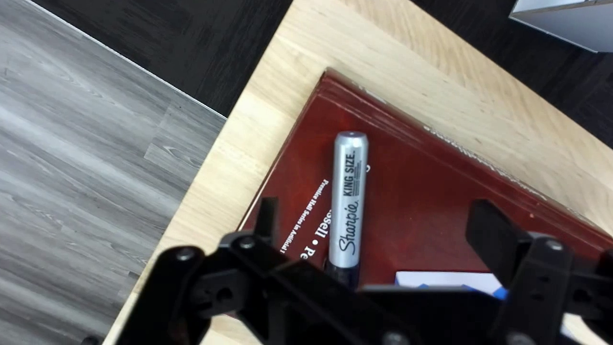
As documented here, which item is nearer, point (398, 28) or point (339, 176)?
point (339, 176)

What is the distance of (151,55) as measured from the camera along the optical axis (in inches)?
42.06

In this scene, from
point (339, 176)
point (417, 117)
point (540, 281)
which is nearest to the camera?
point (540, 281)

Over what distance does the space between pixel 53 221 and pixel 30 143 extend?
29.7 cm

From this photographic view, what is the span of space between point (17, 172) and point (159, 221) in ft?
1.639

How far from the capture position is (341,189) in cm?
21.7

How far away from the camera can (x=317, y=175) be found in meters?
0.235

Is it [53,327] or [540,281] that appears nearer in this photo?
[540,281]

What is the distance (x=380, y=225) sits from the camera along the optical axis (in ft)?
0.808

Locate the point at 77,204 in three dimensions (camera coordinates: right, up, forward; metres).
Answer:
(-0.823, -0.111, 1.255)

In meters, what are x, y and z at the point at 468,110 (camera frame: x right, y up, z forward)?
(0.116, 0.045, 0.256)

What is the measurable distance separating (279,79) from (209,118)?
94.3 cm

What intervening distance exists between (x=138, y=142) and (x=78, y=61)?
0.292 m

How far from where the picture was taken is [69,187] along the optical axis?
1.233 m

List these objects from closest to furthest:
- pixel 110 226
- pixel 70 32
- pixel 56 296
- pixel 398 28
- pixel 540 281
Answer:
1. pixel 540 281
2. pixel 398 28
3. pixel 70 32
4. pixel 110 226
5. pixel 56 296

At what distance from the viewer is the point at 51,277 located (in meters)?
1.365

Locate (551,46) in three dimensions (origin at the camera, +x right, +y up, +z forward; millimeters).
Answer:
(730, 379, 1053)

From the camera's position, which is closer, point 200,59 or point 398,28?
point 398,28

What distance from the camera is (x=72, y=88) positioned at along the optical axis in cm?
110.7

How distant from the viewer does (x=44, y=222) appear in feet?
4.201

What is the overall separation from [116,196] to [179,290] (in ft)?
4.329

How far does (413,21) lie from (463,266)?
17.7cm

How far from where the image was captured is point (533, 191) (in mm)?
245
